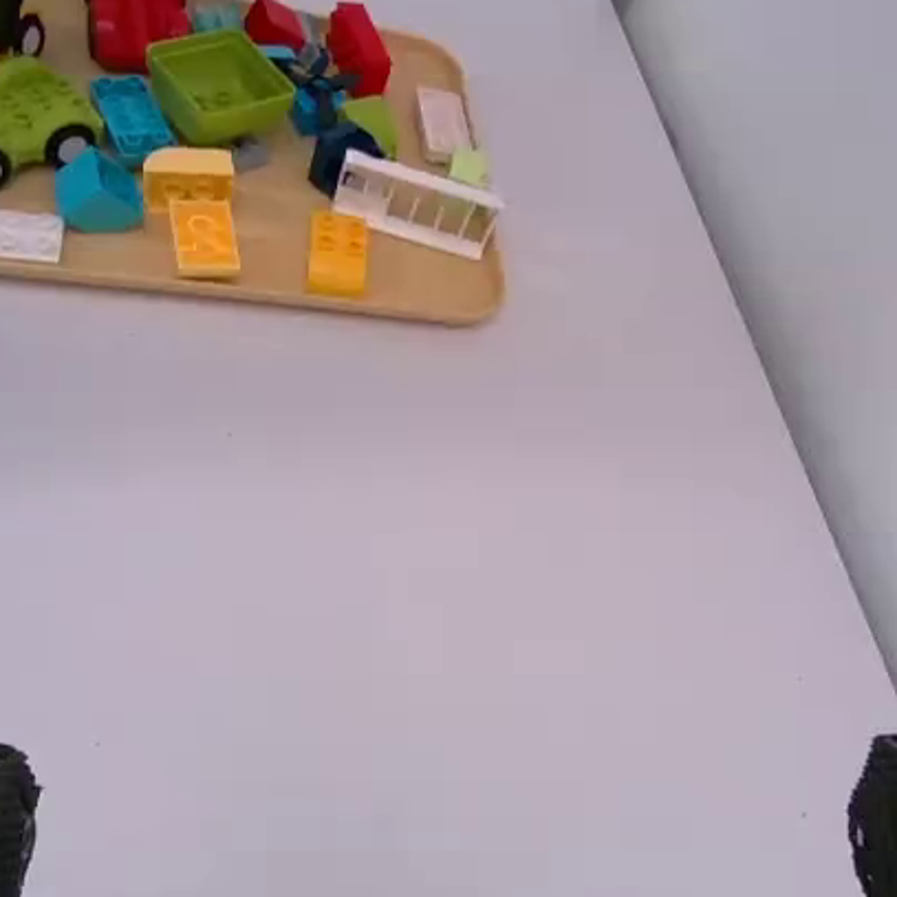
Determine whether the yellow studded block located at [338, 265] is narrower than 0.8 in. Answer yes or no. no
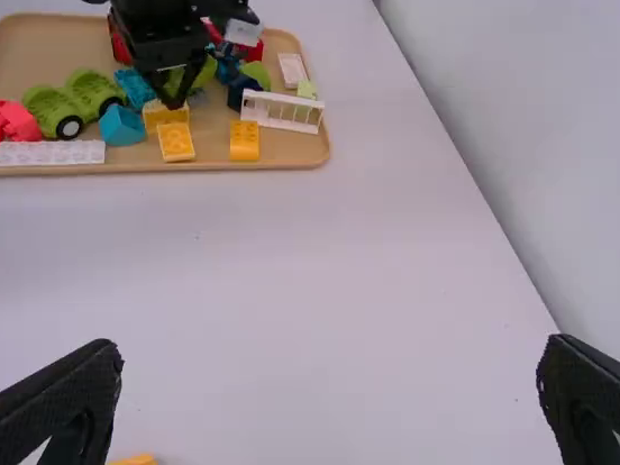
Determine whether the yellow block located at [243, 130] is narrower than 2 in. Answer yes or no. yes
